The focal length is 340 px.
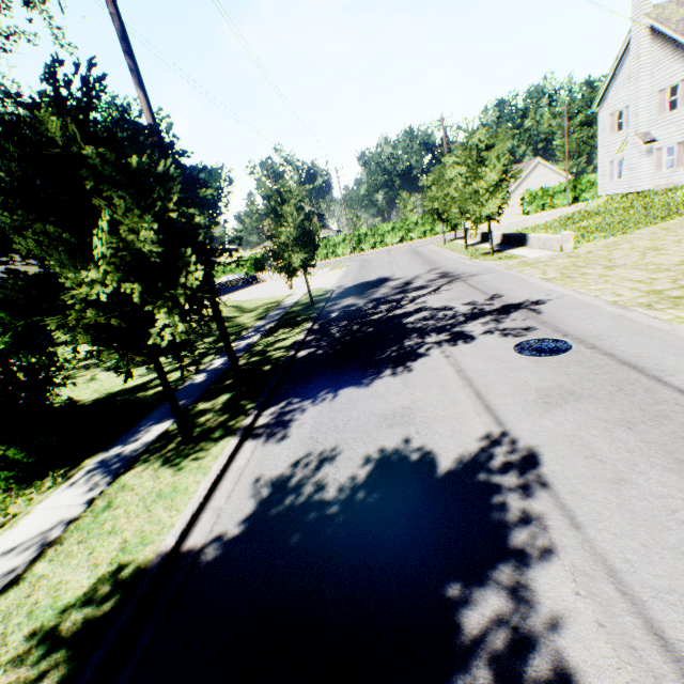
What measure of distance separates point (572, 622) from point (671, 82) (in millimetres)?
32821

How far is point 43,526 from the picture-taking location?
5.34 meters

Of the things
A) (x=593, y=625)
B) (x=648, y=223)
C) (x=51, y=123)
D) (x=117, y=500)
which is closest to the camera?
(x=593, y=625)

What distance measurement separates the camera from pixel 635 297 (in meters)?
9.11

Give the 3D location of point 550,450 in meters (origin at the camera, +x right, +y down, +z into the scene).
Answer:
(2.81, 1.46, 4.60)

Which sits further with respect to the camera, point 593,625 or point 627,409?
point 627,409

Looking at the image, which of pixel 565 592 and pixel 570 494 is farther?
pixel 570 494

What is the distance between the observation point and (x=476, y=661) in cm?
266

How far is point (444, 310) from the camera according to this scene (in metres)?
12.1

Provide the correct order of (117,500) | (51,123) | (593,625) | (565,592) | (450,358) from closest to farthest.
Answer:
(593,625) < (565,592) < (51,123) < (117,500) < (450,358)

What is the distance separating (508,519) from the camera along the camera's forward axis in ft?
12.3

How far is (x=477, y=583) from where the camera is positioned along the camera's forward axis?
3.21 m

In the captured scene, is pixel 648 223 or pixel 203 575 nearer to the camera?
pixel 203 575

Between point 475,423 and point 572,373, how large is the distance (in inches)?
92.7

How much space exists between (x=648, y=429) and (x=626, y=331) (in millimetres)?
3745

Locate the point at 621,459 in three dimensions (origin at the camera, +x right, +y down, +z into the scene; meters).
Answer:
(3.44, 1.44, 4.21)

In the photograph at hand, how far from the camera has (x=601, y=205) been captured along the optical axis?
94.6ft

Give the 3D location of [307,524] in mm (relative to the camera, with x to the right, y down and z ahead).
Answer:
(-441, 2312, 4340)

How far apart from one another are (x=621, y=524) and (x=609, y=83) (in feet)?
122

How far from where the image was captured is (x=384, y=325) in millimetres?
12055

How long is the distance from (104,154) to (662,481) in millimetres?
8647

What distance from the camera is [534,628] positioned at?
2775mm

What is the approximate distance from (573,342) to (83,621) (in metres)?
9.18
